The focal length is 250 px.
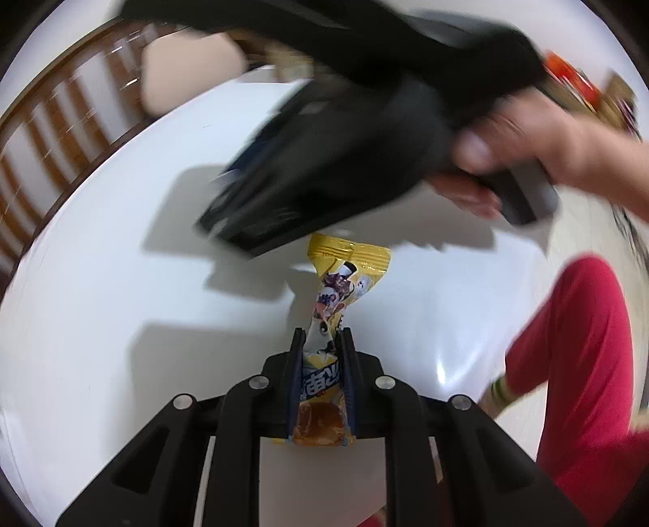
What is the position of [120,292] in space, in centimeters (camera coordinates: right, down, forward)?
(-15.9, 1.5, 14.8)

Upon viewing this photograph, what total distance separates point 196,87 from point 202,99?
0.629 m

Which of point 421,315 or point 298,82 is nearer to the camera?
point 421,315

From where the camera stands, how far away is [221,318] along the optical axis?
0.463 ft

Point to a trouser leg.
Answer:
[577, 364]

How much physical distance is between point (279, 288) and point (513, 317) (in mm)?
166

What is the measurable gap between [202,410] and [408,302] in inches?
4.88

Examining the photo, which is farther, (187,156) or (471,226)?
(187,156)

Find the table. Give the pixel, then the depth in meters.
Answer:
(121, 323), 0.138 meters

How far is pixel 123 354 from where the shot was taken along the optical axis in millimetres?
128

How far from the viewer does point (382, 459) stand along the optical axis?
0.349 ft

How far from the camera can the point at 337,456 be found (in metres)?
0.108

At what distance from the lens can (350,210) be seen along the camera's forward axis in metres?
0.072

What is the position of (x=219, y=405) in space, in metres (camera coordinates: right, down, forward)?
(-0.034, 0.044, 0.068)

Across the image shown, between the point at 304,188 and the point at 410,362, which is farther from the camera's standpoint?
the point at 410,362

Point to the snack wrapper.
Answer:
(328, 348)

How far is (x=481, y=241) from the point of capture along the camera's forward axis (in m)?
0.162

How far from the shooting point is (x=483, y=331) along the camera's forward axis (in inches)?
5.34

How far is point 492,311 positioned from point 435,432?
11.6cm

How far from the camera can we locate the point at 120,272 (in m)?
0.156
